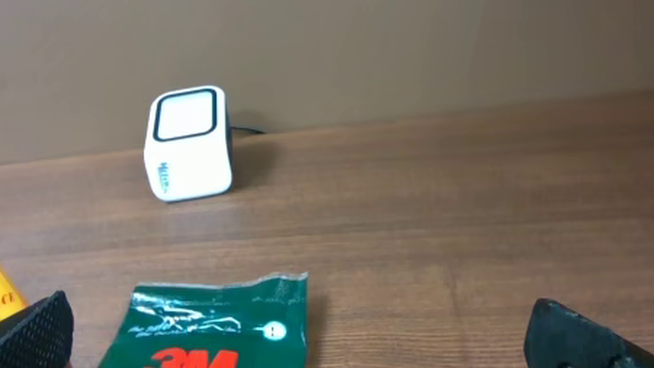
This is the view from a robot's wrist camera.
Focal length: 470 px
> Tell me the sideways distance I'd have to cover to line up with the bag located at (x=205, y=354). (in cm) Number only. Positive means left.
6.1
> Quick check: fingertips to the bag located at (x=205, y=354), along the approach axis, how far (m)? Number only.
0.147
